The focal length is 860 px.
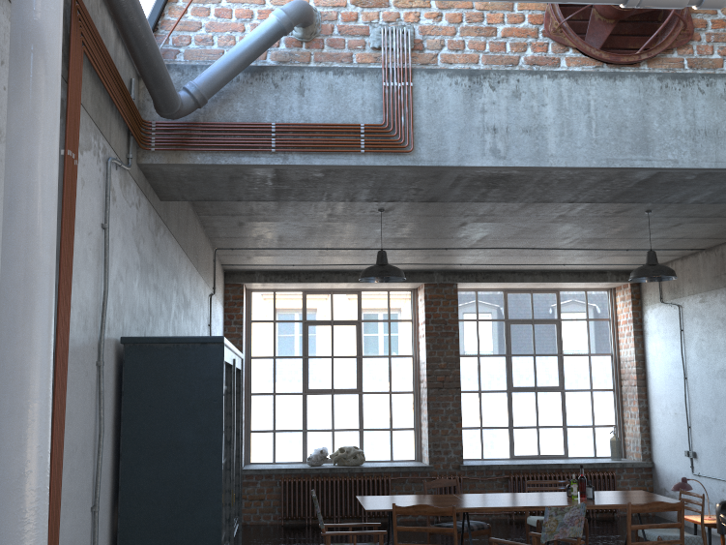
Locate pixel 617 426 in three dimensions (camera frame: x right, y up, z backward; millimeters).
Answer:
(4302, -2597, -14687)

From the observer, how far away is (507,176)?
19.3 feet

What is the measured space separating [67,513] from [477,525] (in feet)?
21.7

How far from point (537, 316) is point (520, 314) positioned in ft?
1.01

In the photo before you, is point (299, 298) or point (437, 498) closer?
point (437, 498)

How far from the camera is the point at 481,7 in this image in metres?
5.86

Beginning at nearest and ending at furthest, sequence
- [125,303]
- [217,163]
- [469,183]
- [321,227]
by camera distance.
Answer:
[125,303] < [217,163] < [469,183] < [321,227]

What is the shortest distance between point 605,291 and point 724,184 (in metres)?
9.03

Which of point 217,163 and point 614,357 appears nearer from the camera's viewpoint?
point 217,163

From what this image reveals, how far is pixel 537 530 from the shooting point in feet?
31.6

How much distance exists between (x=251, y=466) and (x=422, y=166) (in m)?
9.27

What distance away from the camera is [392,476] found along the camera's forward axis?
13490mm

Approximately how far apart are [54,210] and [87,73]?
1.82 meters

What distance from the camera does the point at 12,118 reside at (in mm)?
2406

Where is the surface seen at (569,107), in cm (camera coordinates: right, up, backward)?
(138, 110, -571)

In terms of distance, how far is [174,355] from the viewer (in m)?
4.73

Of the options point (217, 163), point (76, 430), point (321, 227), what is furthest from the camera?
point (321, 227)

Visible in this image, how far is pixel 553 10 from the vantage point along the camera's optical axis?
5.85 meters

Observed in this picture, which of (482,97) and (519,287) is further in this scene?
(519,287)

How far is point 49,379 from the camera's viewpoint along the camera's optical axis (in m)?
2.36

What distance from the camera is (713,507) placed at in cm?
1193

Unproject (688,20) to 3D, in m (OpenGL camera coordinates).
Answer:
(2.26, 1.75, -5.95)

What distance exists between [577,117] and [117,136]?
297cm
